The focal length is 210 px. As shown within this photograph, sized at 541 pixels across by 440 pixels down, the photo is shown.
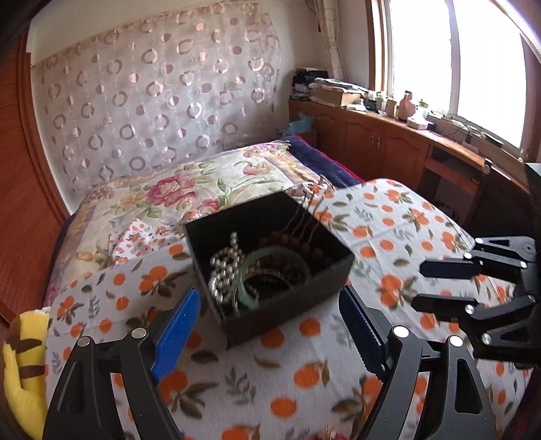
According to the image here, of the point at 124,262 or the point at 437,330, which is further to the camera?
the point at 124,262

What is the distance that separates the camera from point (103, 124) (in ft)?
4.237

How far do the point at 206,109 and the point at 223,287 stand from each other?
193.1 centimetres

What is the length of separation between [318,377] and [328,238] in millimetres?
130

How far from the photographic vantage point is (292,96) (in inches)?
77.76

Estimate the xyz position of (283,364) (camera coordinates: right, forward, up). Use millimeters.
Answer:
(11, 153, -123)

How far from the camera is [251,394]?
0.132 m

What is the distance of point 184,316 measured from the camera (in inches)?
3.57

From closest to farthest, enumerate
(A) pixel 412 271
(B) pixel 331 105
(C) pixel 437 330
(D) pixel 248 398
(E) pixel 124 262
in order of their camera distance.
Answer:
(D) pixel 248 398 → (C) pixel 437 330 → (A) pixel 412 271 → (E) pixel 124 262 → (B) pixel 331 105

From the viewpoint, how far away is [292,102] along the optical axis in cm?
196.3

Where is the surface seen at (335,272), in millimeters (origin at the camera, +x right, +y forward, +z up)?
(55, 170, -43)

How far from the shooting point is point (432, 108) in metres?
1.145

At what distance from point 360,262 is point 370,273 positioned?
0.019 meters

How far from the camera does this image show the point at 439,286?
194 millimetres

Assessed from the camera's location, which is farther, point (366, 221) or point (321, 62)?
point (321, 62)

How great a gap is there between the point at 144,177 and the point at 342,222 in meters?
1.238

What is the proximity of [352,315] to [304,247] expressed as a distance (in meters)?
0.118

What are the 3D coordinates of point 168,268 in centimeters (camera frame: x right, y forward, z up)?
(-12.8, 24.3, -6.0)

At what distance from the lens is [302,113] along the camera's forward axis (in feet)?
6.229

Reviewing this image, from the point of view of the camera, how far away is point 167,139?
1.688 m

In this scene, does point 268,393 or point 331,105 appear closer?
point 268,393

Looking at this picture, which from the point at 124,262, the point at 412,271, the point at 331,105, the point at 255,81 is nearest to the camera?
the point at 412,271

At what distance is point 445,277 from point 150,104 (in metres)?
2.049
